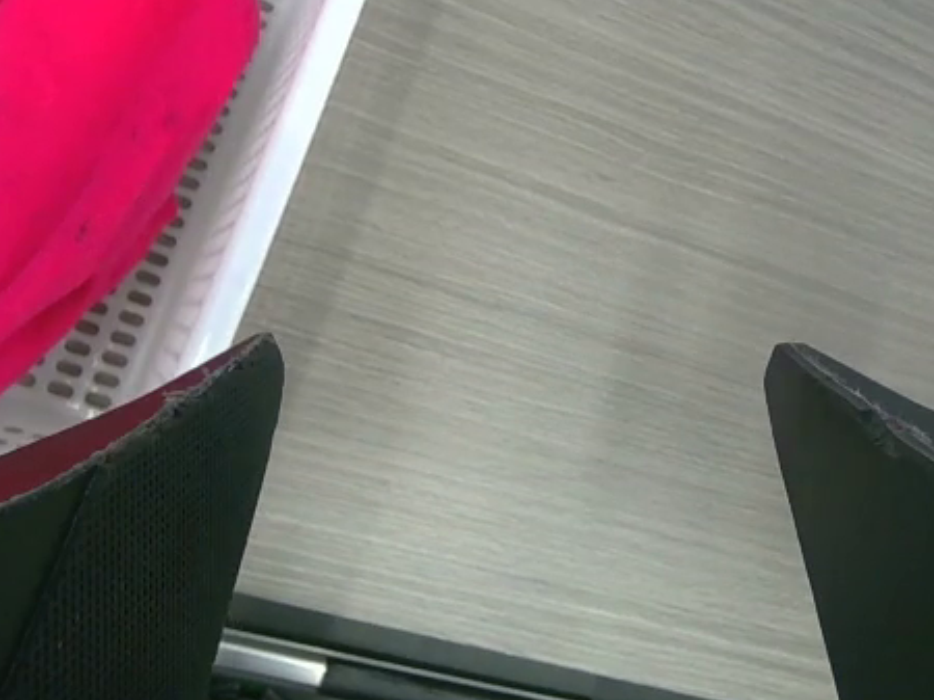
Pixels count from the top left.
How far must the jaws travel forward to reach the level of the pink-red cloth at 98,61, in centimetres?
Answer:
The pink-red cloth at 98,61 is 16 cm ahead.
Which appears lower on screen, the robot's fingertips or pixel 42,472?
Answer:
In the picture, pixel 42,472 appears lower than the robot's fingertips.
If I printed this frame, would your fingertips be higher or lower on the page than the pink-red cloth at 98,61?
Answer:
The fingertips are lower in the frame.
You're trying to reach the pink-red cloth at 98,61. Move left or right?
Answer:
Left, no doubt.
